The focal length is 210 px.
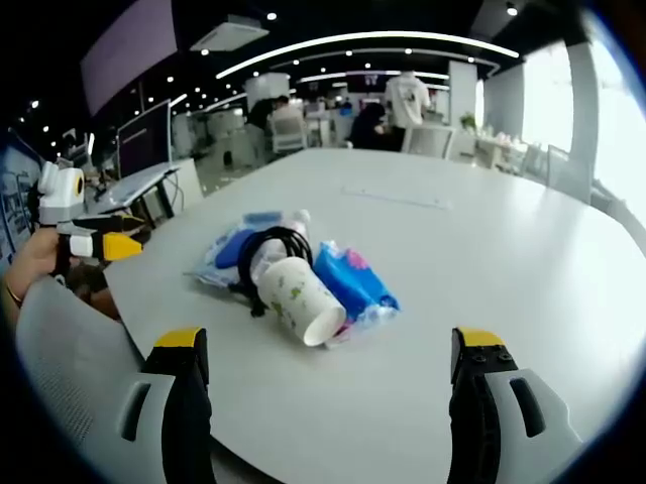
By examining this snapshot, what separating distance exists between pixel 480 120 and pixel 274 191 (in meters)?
5.806

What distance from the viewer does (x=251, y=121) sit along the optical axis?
10.090 feet

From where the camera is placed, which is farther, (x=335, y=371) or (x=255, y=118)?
(x=255, y=118)

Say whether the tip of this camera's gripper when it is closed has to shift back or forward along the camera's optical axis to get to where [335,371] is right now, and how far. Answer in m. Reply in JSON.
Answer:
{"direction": "forward", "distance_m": 0.059}

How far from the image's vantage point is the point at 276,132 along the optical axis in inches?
109.94

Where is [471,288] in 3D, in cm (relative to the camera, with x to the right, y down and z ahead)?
(20.9, 7.4, 25.3)

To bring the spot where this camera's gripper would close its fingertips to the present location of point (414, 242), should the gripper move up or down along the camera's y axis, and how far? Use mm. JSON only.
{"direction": "up", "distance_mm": 47}

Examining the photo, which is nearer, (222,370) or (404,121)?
(222,370)

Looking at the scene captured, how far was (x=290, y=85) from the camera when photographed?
172.27 inches

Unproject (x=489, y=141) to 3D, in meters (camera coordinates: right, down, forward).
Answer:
(2.326, -1.388, 2.199)

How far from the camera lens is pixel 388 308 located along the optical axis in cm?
21.6

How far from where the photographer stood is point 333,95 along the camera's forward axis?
327.4 cm

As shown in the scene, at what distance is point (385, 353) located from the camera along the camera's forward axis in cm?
19.8

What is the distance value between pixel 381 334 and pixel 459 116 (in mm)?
5768

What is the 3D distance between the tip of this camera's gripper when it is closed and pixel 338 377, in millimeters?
99

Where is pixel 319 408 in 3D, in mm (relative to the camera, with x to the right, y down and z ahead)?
(-7, 159, 152)

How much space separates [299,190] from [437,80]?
5.867m

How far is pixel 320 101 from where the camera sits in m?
2.960

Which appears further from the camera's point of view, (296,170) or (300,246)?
(296,170)

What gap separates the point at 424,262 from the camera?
0.312 metres

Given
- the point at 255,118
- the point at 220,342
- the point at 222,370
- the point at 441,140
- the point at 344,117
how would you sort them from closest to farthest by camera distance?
the point at 222,370, the point at 220,342, the point at 441,140, the point at 255,118, the point at 344,117

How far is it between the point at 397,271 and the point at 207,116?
5.597 metres

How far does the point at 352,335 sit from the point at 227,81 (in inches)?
232.19

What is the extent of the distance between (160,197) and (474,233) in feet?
3.450

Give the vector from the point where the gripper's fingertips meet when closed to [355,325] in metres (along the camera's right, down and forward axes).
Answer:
(0.018, 0.036, 0.081)

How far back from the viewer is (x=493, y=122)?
3.368 m

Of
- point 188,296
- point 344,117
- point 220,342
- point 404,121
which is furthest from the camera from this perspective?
point 344,117
